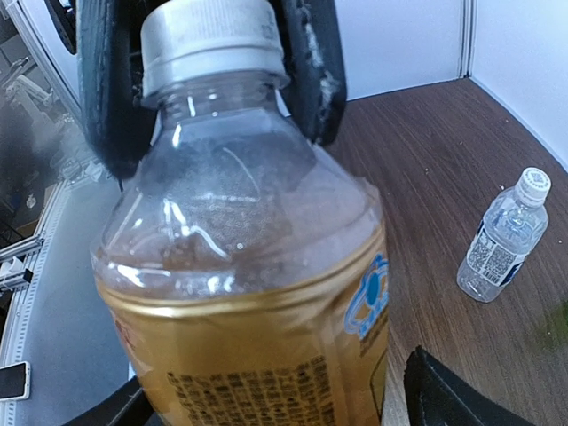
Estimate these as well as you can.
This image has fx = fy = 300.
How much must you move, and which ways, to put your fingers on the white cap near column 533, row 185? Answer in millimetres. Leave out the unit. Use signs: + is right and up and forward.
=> 205, 28, 125
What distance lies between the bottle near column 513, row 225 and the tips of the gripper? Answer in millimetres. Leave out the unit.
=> 248
